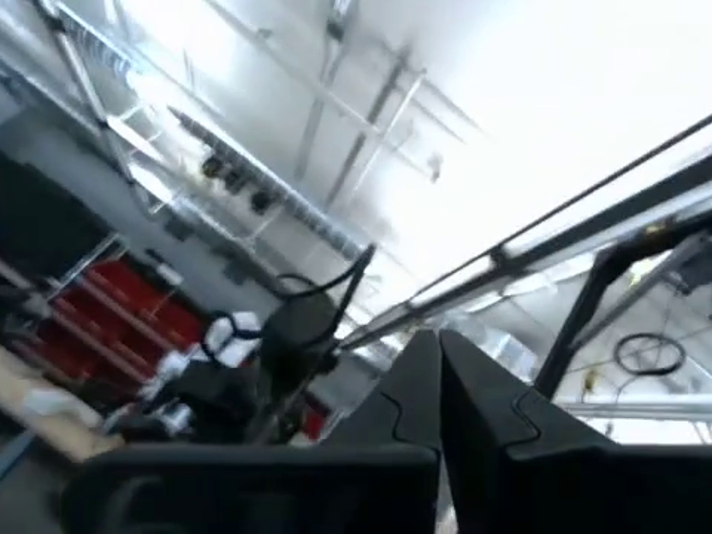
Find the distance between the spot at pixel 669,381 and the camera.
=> 310.2 centimeters.
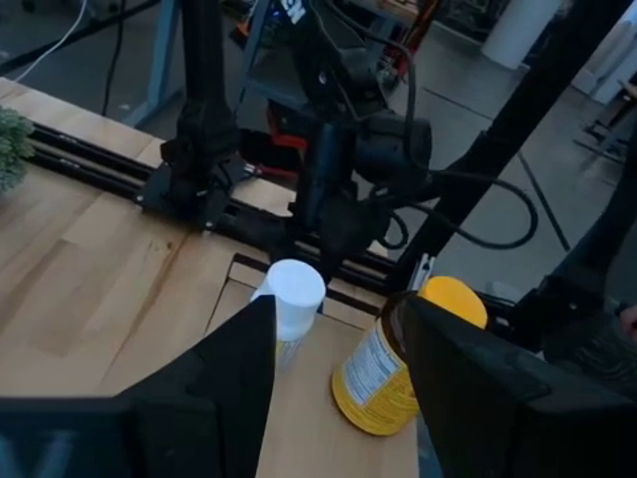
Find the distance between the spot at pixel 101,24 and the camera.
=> 279.8 centimeters.
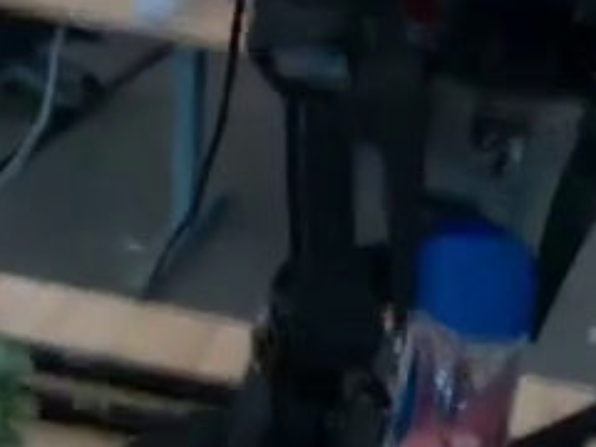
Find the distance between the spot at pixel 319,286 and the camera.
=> 57.2 centimeters.
